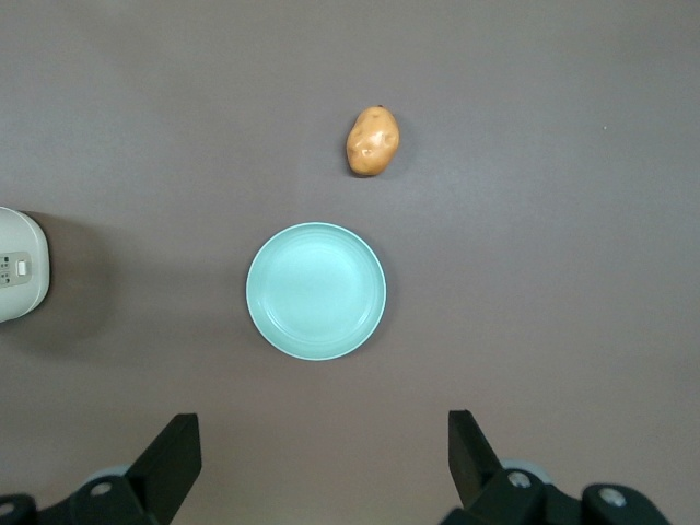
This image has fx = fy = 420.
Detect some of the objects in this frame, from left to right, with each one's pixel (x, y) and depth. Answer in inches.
1. white power outlet: [24, 268]; 21.8 in
2. turquoise plate: [315, 291]; 24.2 in
3. brown potato: [373, 140]; 21.6 in

